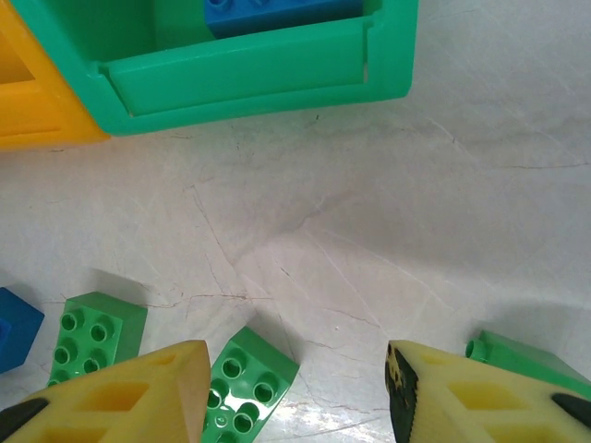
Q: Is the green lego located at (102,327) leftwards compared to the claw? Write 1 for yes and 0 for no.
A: 1
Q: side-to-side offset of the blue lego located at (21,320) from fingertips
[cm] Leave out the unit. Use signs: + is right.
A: -13.8
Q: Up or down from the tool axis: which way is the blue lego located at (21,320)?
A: down
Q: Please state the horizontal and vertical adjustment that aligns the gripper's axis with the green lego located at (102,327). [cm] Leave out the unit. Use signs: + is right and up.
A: [-8.5, -3.9]
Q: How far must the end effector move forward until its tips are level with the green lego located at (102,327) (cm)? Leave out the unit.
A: 5.4
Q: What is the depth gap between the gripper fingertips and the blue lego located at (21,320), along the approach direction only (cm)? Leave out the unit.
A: 7.2
